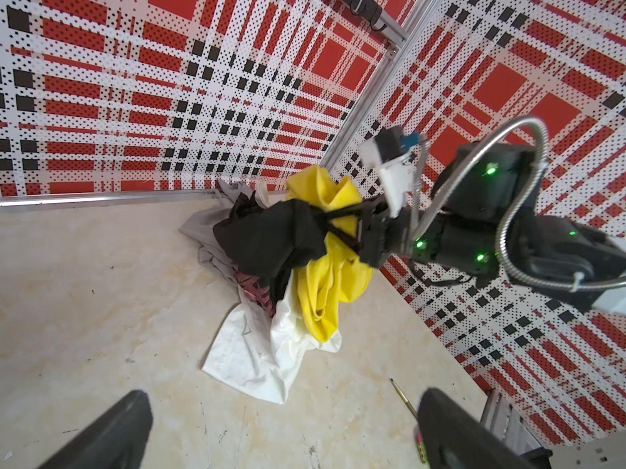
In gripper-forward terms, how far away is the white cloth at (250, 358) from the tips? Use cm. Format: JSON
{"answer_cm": 25.9}

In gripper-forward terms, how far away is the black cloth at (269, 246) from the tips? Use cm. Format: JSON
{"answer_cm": 32.4}

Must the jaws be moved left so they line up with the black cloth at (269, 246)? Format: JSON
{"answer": true}

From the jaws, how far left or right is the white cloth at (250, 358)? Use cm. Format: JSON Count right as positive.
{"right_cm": -4.8}

